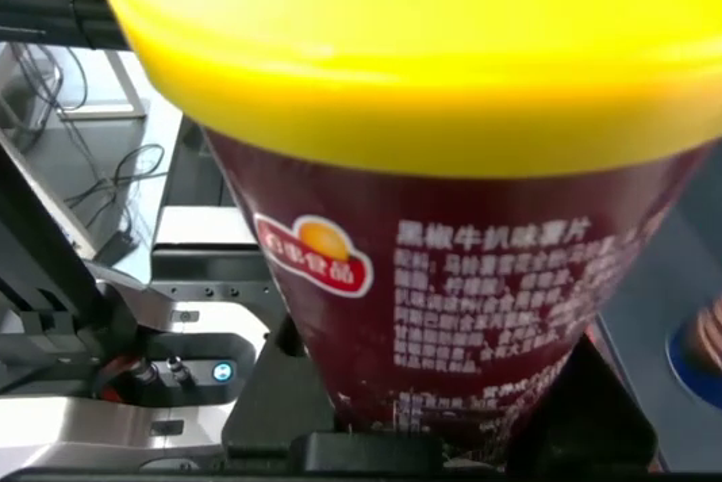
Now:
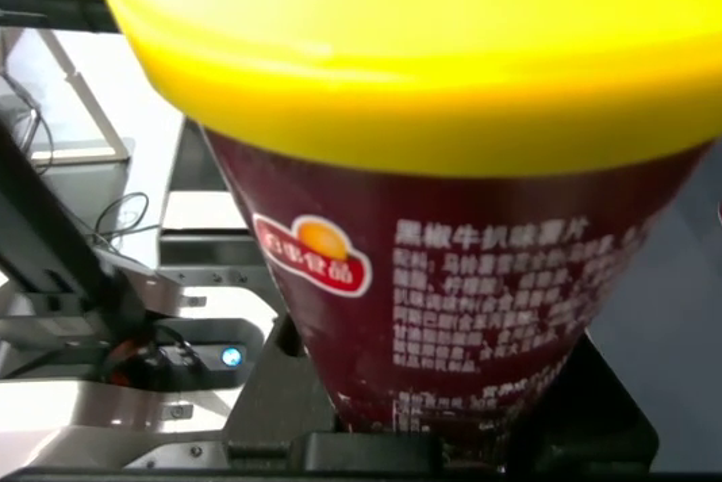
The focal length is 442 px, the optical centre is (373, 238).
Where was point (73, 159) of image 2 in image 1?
[96, 114]
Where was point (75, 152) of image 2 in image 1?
[98, 108]
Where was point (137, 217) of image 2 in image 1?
[153, 165]
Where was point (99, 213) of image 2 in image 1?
[119, 160]
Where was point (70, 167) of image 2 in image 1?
[93, 121]
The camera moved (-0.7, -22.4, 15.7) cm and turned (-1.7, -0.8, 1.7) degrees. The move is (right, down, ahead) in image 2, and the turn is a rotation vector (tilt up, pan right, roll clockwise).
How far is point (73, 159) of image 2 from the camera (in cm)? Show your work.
In image 1: (96, 114)
Lens distortion: small
Without the rotation = (96, 114) rotated by (1.7, 0.8, -1.7) degrees = (98, 109)
Shift in y = 109 - 159 = -50 px
Pixels from centre = 109 - 238 = -129 px
Depth = (focal length · move down - pixels from centre · move ahead) / shift = (442 · (-22.4) - (-129) · 15.7) / (-50) = (-9900.8 - (-2025.3)) / (-50) = -7875.5 / (-50) = 157.5 cm
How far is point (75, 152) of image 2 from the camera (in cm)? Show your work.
In image 1: (98, 108)
Lens distortion: small
Without the rotation = (98, 108) rotated by (1.7, 0.8, -1.7) degrees = (100, 103)
Shift in y = 103 - 152 = -49 px
Pixels from centre = 103 - 238 = -135 px
Depth = (focal length · move down - pixels from centre · move ahead) / shift = (442 · (-22.4) - (-135) · 15.7) / (-49) = (-9900.8 - (-2119.5)) / (-49) = -7781.3 / (-49) = 158.8 cm
